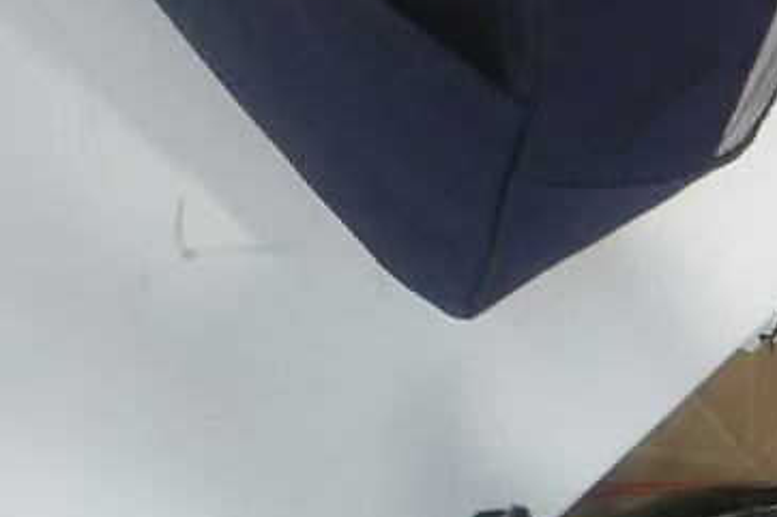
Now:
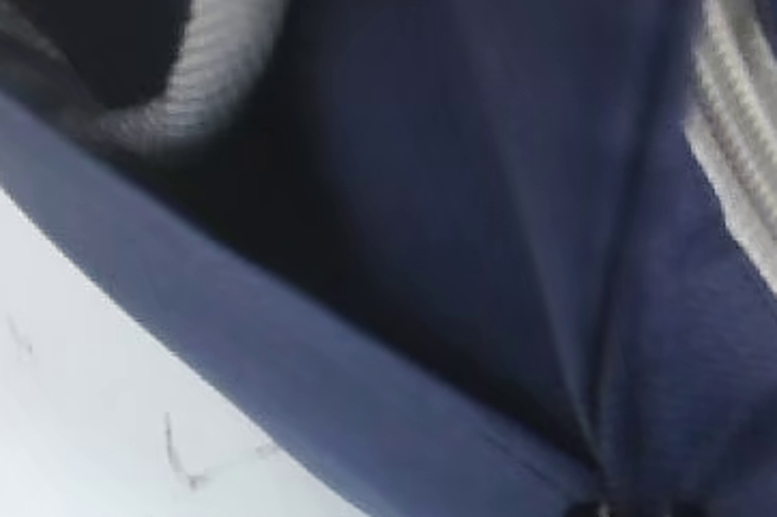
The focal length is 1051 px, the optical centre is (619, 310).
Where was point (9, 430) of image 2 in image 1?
[58, 172]
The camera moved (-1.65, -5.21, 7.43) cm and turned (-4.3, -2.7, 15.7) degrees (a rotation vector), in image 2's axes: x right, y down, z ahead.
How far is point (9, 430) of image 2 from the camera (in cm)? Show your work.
In image 1: (58, 172)
Lens distortion: too large to triangulate
Depth ≈ 27.0 cm
